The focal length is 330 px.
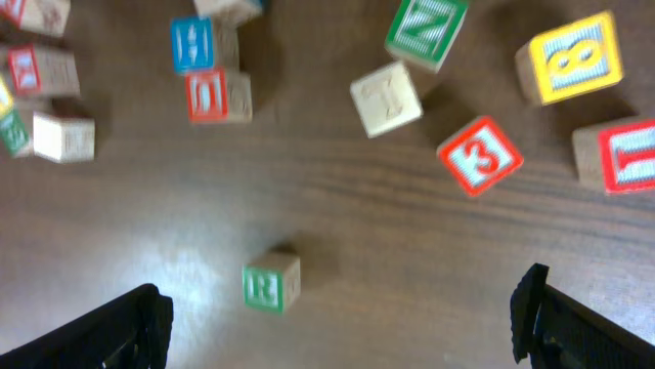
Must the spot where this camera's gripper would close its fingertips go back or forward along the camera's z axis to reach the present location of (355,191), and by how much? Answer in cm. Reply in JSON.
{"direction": "forward", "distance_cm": 12.6}

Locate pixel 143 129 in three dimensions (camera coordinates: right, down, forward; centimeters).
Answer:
(-14.6, -4.4, 26.7)

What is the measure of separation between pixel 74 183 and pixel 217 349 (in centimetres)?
20.0

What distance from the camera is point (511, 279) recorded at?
200mm

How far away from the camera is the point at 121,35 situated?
0.26 meters

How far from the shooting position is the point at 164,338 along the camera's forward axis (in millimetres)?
90

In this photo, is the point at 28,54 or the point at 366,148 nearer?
the point at 366,148

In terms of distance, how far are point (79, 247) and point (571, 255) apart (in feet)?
1.31

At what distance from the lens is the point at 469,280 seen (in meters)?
0.21

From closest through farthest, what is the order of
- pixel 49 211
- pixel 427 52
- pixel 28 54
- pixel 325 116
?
pixel 427 52 < pixel 325 116 < pixel 28 54 < pixel 49 211

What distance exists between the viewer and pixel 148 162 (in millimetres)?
271

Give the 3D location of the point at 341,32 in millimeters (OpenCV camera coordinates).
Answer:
(10, -93, 205)

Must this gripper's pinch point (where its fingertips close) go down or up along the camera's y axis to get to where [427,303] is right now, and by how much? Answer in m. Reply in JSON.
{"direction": "down", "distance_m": 0.045}

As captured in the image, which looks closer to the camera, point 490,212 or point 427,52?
point 427,52

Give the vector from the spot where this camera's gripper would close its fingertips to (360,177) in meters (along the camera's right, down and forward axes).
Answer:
(0.024, -0.039, 0.123)

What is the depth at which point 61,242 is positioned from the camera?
32.4 centimetres

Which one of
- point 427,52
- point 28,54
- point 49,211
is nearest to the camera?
point 427,52

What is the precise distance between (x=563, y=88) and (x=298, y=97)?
0.478 feet

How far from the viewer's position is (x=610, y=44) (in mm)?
141

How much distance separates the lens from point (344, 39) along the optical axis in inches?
8.07

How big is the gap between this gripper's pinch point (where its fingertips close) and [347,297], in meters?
0.15

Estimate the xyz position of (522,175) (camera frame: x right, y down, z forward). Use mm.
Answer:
(113, -4, 188)

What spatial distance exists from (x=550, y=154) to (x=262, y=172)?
7.05 inches

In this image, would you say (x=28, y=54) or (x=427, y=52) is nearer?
(x=427, y=52)

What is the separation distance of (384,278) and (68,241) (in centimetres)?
30.7

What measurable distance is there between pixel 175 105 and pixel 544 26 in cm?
24.4

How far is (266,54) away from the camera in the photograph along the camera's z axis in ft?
0.73
